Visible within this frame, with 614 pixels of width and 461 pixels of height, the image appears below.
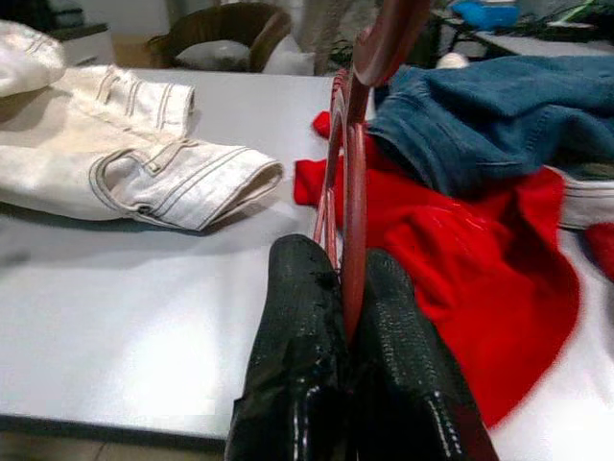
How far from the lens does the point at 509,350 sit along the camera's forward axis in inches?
7.53

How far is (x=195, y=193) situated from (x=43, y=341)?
12.8 centimetres

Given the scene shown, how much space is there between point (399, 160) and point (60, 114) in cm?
34.4

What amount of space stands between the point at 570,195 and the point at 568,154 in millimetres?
36

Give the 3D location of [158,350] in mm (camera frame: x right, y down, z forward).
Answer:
(-80, 66, 209)

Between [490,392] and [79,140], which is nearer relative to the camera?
[490,392]

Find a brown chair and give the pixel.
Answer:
[225,34]

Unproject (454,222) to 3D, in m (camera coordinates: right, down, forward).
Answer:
(0.089, -0.004, 0.233)

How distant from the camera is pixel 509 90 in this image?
297 mm

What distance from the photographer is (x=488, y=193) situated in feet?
0.94

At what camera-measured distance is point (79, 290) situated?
0.803 feet

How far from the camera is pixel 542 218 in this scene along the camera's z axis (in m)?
0.27

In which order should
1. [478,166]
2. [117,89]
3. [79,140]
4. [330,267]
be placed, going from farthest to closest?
[117,89] > [79,140] > [478,166] > [330,267]

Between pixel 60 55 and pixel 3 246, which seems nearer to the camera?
pixel 3 246

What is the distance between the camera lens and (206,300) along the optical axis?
241 millimetres

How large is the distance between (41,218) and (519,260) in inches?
13.95

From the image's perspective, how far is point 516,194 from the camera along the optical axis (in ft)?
0.92

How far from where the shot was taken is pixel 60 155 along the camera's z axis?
28.0cm
